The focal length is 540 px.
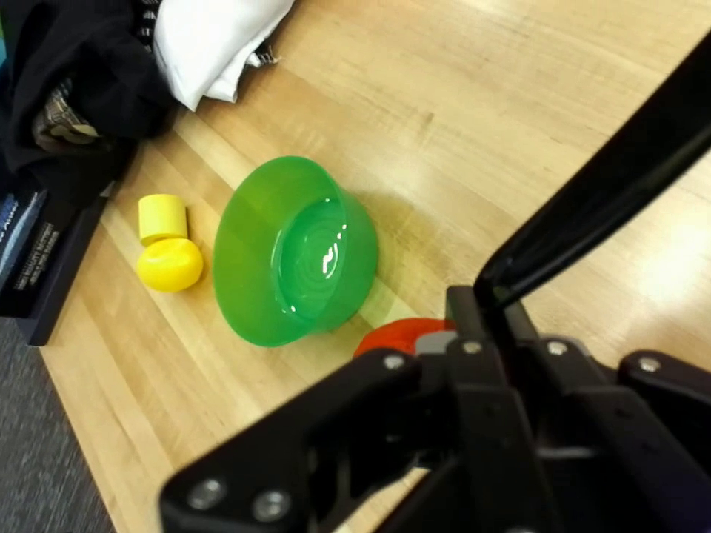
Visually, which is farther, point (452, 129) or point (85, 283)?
point (85, 283)

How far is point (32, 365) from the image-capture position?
292.3 centimetres

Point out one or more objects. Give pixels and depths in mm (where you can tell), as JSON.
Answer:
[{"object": "yellow cylinder", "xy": [163, 217], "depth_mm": 461}, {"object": "red ball", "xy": [398, 333]}]

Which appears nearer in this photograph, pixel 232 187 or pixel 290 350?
pixel 290 350

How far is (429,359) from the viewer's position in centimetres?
12.9

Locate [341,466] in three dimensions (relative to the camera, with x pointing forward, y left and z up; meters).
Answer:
(0.101, 0.003, -0.037)

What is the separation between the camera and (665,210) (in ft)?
0.810

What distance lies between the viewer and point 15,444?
2.915 metres

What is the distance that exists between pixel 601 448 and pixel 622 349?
0.184m

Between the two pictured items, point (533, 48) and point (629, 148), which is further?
point (533, 48)

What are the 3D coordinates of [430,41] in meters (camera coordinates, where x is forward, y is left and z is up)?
(0.349, -0.049, 0.145)

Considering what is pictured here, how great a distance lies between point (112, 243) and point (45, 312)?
0.395 feet

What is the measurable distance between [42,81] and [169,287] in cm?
21.0

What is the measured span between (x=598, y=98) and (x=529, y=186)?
56mm

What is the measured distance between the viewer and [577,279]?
26.8 centimetres

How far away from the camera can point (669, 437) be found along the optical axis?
8.7 cm

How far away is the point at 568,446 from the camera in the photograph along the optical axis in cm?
9.9

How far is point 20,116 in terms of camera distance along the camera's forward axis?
1.616 ft
